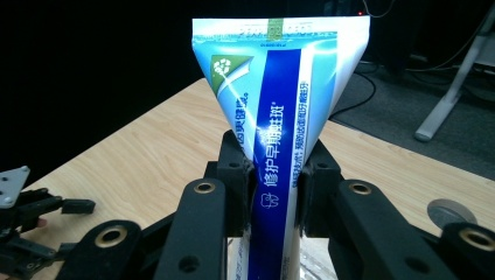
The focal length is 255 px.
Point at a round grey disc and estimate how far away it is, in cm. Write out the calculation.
Position in the image: (446, 211)
Endpoints: (429, 215), (468, 209)
Size in the image = √((468 - 429)² + (215 - 209)²) = 39 px
True size ≈ 4.6 cm
Depth = focal length · true size / size in the image = 255 · 4.6 / 39 = 30.1 cm
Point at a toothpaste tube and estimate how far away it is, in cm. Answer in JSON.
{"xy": [279, 122], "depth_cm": 7.9}
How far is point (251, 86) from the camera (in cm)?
7.7
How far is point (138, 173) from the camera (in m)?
0.425
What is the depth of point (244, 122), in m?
0.080
